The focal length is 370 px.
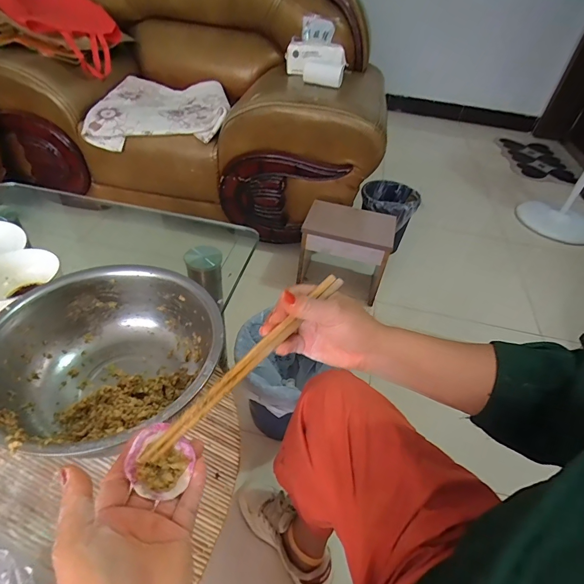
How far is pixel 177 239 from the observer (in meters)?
1.448

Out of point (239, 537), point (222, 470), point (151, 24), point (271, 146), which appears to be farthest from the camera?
point (151, 24)

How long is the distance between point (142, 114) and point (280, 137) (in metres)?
0.480

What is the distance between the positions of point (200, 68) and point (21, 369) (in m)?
1.442

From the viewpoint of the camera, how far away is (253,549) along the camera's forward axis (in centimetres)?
76.0

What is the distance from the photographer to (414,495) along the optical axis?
0.434m

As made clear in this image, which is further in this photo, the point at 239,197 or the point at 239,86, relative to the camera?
the point at 239,86

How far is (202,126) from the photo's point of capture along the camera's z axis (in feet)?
4.065

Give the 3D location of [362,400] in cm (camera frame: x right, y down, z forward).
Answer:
(9.5, 14.7, 49.3)

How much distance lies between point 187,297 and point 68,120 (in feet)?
3.633

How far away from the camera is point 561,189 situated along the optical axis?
195.7 centimetres

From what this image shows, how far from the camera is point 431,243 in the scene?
5.116 ft

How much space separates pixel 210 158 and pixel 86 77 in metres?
0.569

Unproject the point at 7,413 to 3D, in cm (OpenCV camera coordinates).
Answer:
(-30.8, 13.2, 39.7)

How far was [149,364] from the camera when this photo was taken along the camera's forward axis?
1.803 feet

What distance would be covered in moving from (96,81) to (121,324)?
48.27 inches

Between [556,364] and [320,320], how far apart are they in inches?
9.72

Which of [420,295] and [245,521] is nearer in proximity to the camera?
[245,521]

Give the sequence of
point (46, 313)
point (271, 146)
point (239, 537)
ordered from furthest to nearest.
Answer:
point (271, 146) > point (239, 537) > point (46, 313)

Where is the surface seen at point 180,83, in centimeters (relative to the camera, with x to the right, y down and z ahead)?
(-48.2, -90.2, 158.5)

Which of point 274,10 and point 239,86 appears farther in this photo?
point 239,86

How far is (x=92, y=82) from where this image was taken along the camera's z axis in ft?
4.410

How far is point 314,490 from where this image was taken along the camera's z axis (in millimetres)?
538
